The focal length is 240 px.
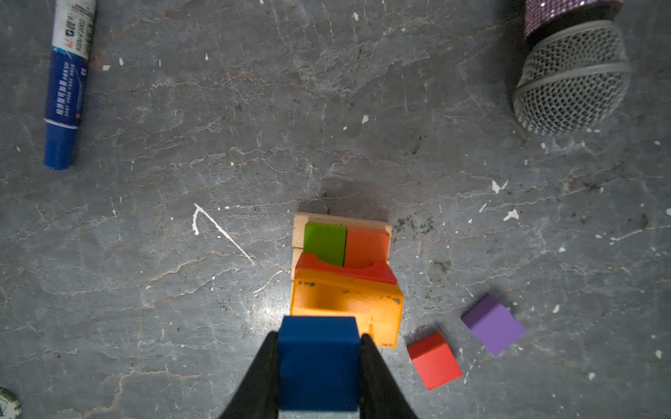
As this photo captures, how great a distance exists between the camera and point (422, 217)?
186 mm

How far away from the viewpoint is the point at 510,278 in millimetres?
186

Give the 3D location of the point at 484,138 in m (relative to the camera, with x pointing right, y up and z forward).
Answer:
(0.123, 0.050, 0.176)

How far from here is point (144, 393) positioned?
8.89 inches

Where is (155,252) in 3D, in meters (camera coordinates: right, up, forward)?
(-0.146, -0.036, 0.208)

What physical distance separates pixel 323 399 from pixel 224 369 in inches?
6.93

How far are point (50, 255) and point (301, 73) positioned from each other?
0.276 metres

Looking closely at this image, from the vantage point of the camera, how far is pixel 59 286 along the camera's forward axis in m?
0.220

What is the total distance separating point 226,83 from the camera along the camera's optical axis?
0.612 ft

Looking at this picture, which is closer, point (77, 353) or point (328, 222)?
point (328, 222)

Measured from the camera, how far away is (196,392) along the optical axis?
0.724 feet

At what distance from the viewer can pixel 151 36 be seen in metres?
0.187

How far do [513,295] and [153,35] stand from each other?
1.142 ft

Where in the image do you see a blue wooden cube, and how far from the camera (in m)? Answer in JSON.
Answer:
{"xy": [318, 355], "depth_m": 0.083}

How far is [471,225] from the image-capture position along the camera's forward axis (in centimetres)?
18.4

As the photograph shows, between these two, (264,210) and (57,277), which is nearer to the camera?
(264,210)

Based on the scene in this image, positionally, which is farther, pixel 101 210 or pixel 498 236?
pixel 101 210

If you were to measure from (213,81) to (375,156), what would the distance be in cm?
14.1
